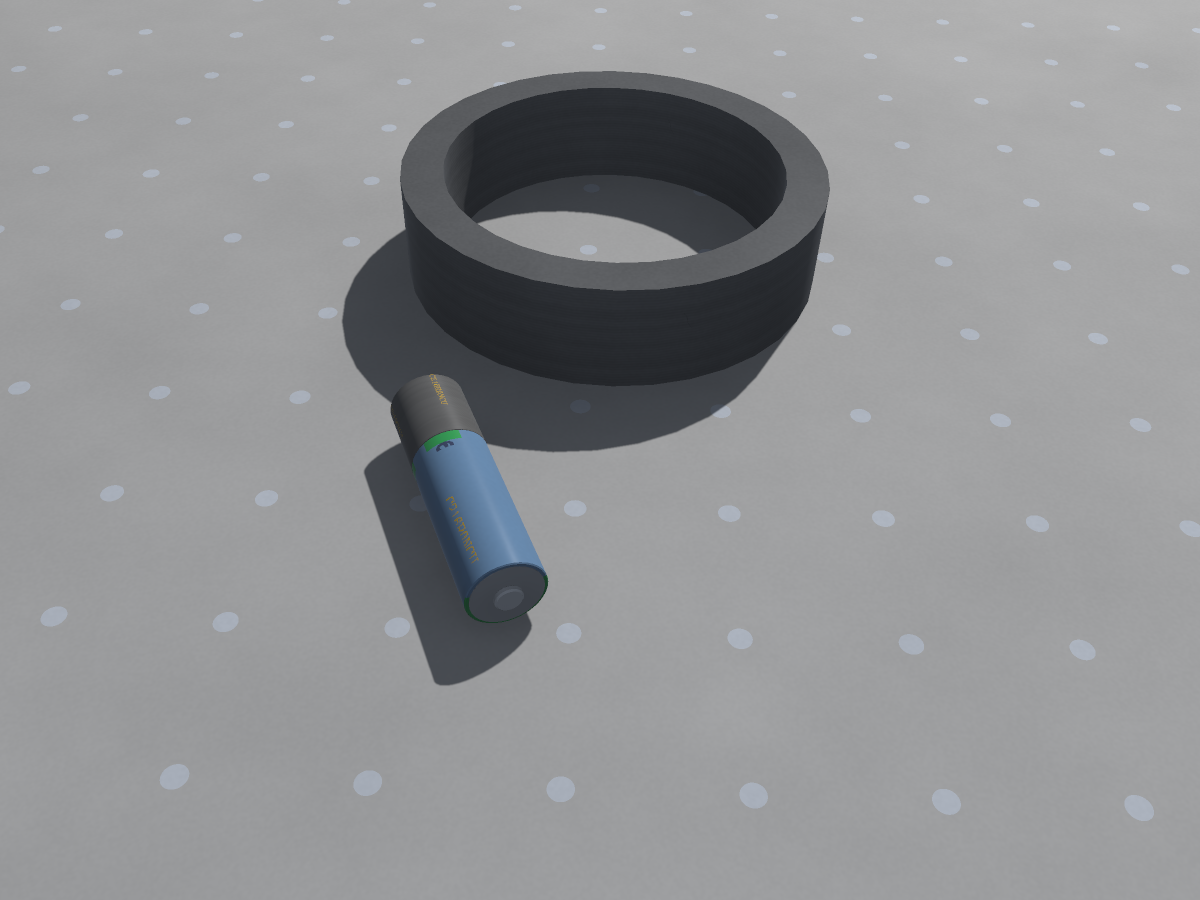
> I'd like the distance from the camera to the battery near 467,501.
18.5 cm
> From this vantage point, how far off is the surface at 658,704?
17.4 cm
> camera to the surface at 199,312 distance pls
24.4 cm
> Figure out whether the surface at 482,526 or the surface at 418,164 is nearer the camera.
the surface at 482,526
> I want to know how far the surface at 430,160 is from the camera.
24.7 cm
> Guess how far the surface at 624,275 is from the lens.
21.6 cm
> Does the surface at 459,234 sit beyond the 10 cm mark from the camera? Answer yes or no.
yes
